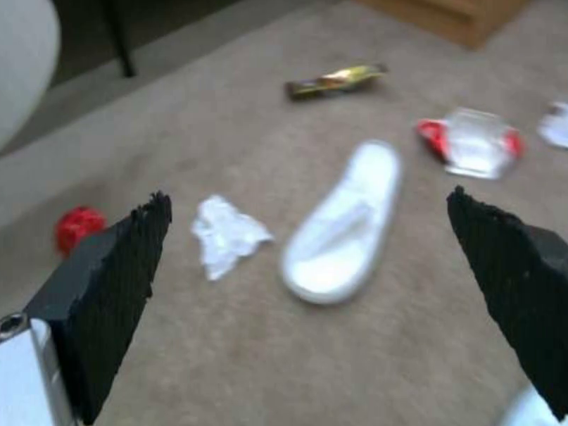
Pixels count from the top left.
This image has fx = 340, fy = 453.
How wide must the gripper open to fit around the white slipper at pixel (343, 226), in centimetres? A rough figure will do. I'd estimate 10 cm.
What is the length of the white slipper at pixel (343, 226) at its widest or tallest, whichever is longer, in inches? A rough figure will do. It measures roughly 10 in.
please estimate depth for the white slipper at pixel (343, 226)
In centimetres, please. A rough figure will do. Somewhere near 46 cm.
